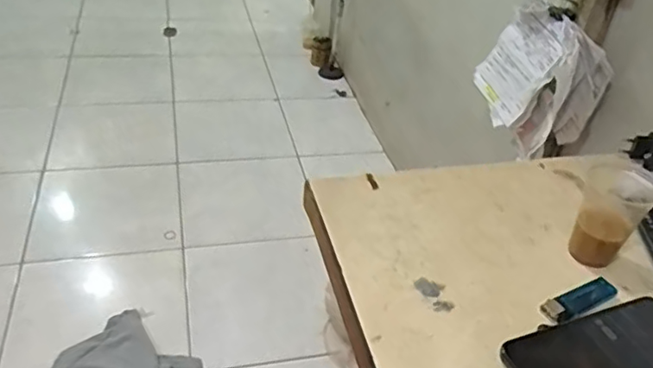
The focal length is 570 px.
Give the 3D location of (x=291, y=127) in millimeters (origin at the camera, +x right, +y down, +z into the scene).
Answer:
(-133, -216, 2185)

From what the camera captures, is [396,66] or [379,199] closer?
[379,199]

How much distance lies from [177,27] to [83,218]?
106.2cm

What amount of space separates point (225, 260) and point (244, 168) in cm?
36.9

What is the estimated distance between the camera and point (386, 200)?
637 millimetres

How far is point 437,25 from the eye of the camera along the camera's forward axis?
1673mm

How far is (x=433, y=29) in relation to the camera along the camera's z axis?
1.705 m

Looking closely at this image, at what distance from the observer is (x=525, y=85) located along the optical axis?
1.028 meters

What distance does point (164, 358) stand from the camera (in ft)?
3.981

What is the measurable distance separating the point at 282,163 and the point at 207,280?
19.42 inches

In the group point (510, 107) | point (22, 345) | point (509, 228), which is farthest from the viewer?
point (22, 345)

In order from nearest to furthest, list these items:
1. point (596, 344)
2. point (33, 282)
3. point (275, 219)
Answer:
point (596, 344) → point (33, 282) → point (275, 219)

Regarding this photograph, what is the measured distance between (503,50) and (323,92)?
1.334 meters

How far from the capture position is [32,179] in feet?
5.200

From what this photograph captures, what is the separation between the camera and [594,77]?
93.7cm

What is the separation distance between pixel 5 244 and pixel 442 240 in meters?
1.157

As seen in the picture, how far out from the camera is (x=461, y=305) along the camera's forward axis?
1.706ft

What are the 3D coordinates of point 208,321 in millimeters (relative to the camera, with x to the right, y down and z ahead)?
(-273, 318, 1325)

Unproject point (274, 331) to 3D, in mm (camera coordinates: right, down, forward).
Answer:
(-120, 340, 1322)

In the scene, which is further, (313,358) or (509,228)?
(313,358)

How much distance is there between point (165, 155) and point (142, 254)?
647 millimetres

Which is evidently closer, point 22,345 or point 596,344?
point 596,344

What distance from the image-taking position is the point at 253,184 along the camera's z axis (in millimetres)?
1709
